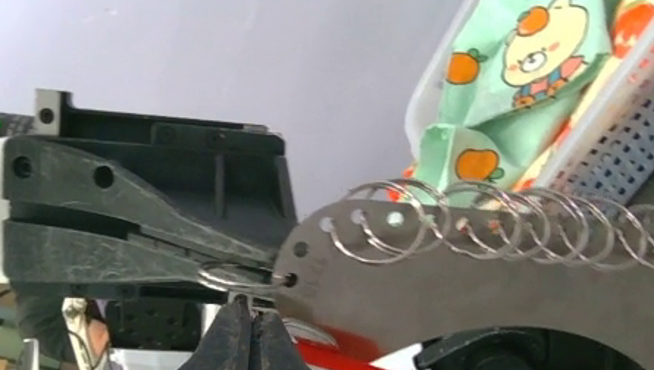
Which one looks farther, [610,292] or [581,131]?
[581,131]

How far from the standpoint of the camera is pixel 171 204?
0.630 ft

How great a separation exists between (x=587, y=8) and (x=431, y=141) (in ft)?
0.478

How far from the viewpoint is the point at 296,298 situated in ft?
0.552

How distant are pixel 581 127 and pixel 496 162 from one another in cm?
9.0

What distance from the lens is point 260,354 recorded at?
4.25 inches

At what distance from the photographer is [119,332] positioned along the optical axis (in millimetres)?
365

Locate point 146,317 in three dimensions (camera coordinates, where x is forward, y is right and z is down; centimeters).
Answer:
(36.3, -10.7, 7.9)

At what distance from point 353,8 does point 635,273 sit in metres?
0.493

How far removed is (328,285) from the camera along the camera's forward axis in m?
0.168

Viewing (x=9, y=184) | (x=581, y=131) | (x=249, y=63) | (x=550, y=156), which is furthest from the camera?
(x=249, y=63)

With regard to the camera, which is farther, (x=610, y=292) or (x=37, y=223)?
(x=37, y=223)

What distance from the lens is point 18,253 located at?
212 millimetres

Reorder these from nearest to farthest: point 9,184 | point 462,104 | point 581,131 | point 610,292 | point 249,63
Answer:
point 610,292 → point 9,184 → point 581,131 → point 462,104 → point 249,63

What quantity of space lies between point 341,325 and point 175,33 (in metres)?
0.506

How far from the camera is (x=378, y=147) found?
716 millimetres

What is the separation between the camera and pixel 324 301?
0.554ft

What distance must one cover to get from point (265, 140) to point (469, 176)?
0.959 feet

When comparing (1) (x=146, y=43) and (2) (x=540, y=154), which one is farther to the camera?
(1) (x=146, y=43)

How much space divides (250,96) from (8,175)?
46.6cm

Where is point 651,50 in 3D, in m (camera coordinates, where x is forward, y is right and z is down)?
(0.406, 0.192, -0.079)

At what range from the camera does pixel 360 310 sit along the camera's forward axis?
0.558ft

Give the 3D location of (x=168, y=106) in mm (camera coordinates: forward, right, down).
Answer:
(656, -165, -81)
